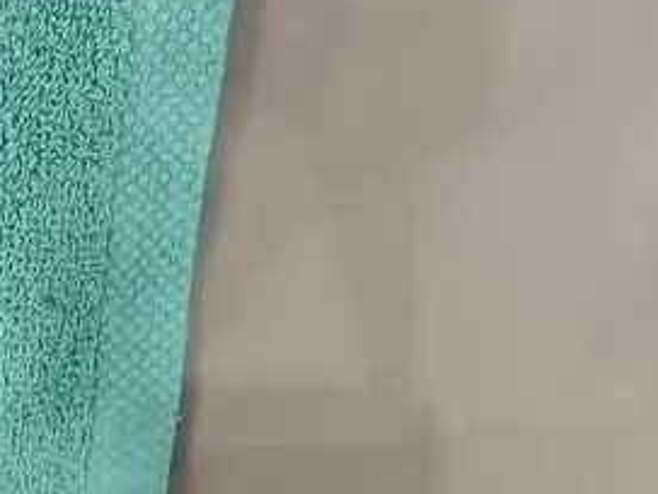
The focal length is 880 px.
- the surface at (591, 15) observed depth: 15.0 cm
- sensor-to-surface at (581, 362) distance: 16.7 cm
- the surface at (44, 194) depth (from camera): 14.5 cm
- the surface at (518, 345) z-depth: 16.4 cm
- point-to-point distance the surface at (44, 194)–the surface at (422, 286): 6.9 cm
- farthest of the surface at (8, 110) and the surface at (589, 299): The surface at (589, 299)
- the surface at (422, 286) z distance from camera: 15.9 cm
